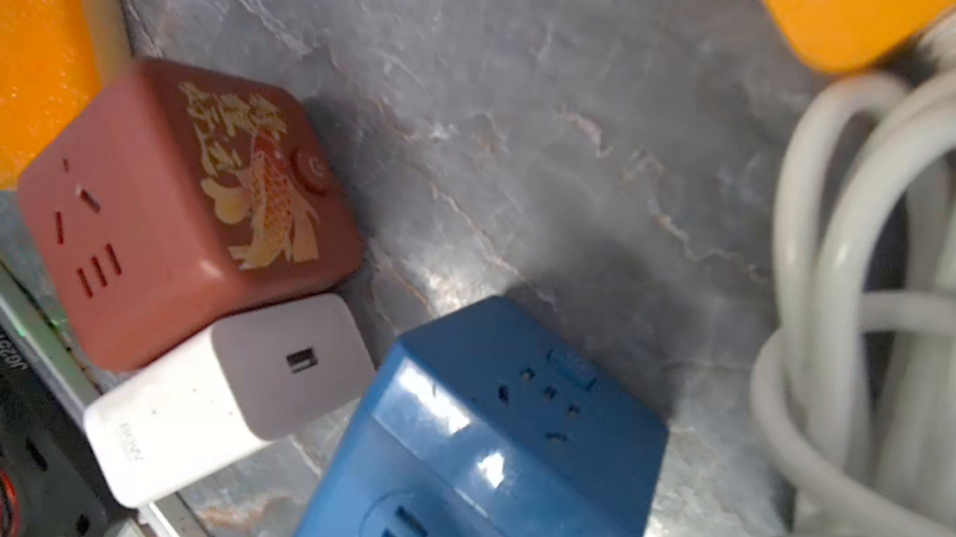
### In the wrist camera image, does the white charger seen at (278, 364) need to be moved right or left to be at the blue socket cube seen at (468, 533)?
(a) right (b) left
(a) right

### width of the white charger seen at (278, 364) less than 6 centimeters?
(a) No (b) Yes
(b) Yes

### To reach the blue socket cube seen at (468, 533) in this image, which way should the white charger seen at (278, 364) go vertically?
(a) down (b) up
(a) down

